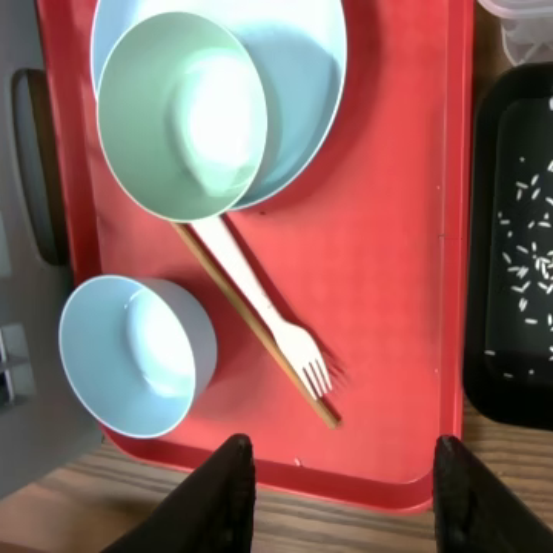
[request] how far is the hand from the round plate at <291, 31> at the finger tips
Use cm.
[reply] About 28.0 centimeters straight-line.
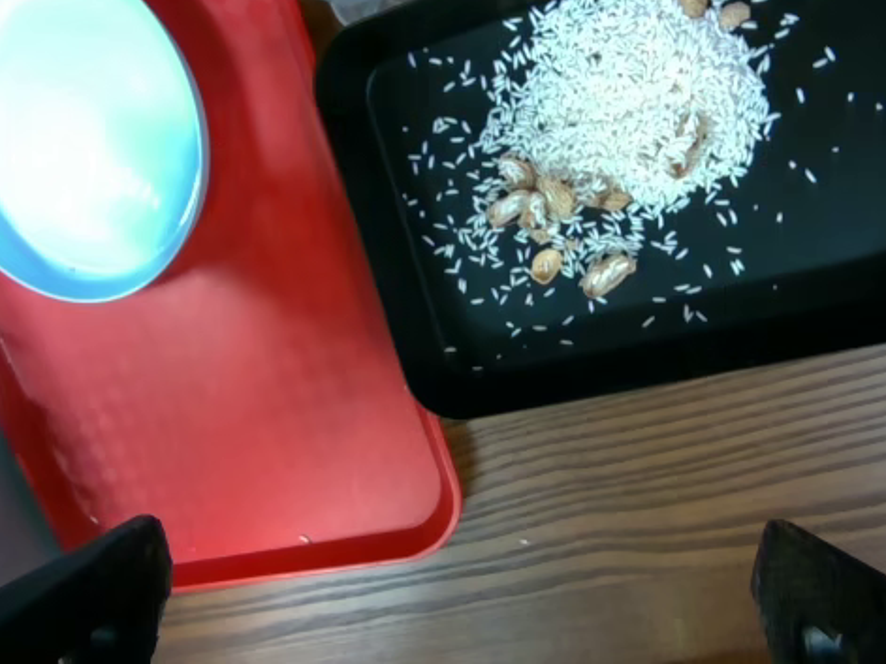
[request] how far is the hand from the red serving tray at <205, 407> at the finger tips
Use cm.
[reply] About 32.6 centimeters straight-line.
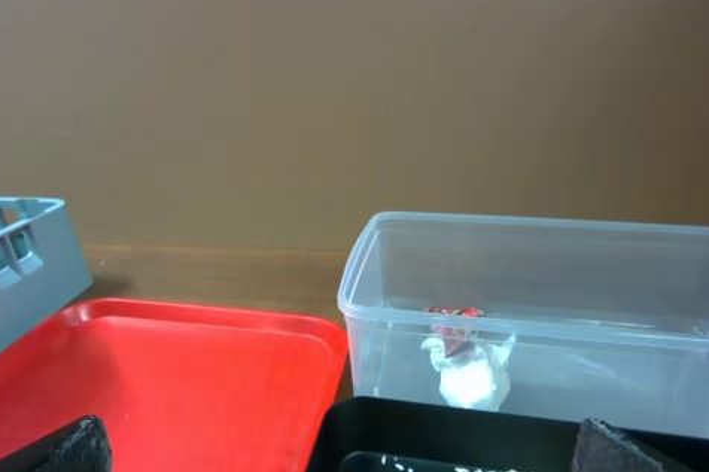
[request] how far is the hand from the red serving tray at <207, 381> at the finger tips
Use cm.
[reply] About 32.9 centimeters straight-line.
